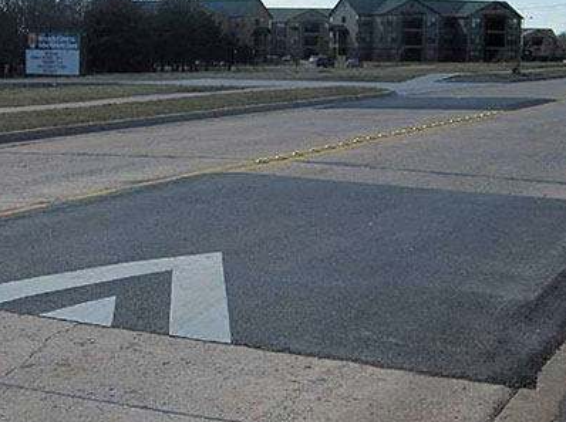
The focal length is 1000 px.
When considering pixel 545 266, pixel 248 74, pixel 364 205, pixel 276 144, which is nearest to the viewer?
pixel 545 266

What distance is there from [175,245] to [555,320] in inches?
128

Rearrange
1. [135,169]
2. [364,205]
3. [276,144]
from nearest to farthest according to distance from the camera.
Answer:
[364,205] → [135,169] → [276,144]

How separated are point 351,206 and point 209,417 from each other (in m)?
5.91

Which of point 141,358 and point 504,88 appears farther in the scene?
point 504,88

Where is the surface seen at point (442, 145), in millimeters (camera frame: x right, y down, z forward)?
(2748, -1128, 17197)

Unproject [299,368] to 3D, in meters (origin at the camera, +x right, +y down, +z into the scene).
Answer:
(0.09, 0.87, 5.54)

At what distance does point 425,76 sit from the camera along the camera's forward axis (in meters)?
56.6

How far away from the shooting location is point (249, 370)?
5506mm

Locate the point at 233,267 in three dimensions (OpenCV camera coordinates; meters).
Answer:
(-0.38, 0.44, 7.72)

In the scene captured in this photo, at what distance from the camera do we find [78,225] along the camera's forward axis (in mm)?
9226

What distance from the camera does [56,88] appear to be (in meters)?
36.2

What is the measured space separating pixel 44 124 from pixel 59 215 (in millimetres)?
9838

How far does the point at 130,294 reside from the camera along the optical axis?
6860 mm

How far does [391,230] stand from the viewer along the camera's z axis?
9314 mm

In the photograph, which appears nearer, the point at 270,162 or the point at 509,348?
the point at 509,348

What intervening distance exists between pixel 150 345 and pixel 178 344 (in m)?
0.17

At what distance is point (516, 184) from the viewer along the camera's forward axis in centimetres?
1268

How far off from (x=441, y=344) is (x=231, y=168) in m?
7.79

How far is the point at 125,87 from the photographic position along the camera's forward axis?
3709 cm

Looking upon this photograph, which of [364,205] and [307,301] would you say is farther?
[364,205]

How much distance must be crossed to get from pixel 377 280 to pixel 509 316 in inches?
43.9

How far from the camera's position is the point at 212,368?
5509mm
